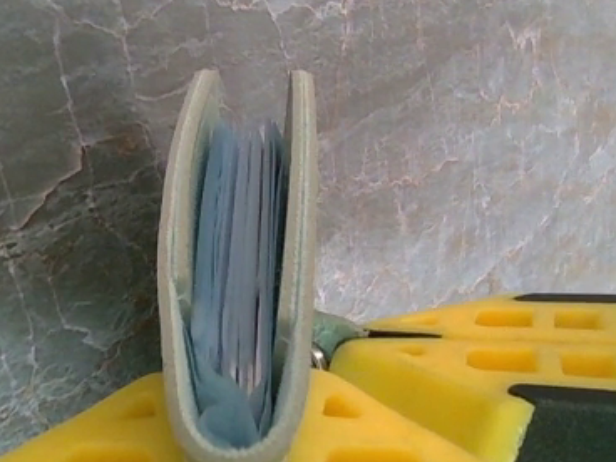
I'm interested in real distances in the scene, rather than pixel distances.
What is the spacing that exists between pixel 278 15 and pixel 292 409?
0.108 meters

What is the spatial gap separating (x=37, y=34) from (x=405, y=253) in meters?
0.146

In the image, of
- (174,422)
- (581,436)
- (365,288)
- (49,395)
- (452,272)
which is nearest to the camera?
(174,422)

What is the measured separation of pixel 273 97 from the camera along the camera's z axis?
0.510 ft

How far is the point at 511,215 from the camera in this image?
29.0cm

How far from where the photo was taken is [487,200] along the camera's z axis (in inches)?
10.54

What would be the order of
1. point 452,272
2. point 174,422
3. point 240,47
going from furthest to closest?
point 452,272 > point 240,47 > point 174,422

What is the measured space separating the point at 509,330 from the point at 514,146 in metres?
0.171

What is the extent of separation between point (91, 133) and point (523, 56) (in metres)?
0.205

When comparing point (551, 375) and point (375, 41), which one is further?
point (375, 41)

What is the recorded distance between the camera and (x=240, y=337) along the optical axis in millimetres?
76

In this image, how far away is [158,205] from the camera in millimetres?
133

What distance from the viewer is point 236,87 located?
0.474ft

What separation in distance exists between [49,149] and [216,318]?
5.4 centimetres

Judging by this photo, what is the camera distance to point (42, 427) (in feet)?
0.400

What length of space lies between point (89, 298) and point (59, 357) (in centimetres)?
1.2

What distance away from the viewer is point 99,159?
0.120 meters

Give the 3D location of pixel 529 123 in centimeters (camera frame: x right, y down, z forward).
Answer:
(9.3, -4.6, 28.7)

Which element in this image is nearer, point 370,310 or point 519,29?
point 370,310

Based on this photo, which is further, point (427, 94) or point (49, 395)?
point (427, 94)

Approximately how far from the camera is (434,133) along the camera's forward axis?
0.222m

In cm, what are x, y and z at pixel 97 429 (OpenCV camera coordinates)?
(-2.4, 2.3, 7.5)

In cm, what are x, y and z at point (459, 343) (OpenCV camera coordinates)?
(2.6, 1.9, 12.0)
